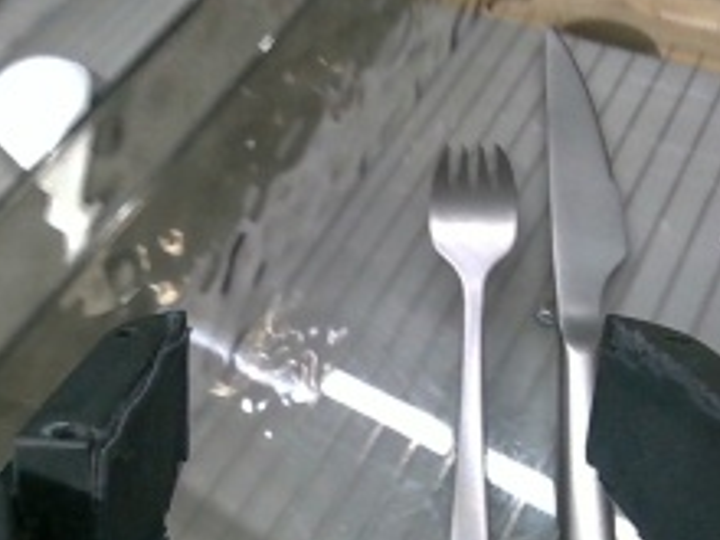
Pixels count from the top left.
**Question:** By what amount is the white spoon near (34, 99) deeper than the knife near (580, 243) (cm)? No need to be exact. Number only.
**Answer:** 5

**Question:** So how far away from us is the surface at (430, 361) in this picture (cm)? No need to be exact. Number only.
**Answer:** 20

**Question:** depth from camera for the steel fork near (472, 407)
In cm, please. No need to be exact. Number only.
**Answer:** 19

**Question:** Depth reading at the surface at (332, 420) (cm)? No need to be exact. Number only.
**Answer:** 19

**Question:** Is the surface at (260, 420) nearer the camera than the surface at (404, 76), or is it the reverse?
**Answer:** surface at (260, 420)

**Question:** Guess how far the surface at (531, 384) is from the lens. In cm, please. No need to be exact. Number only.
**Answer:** 19

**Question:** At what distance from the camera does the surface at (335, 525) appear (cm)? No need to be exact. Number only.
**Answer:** 18

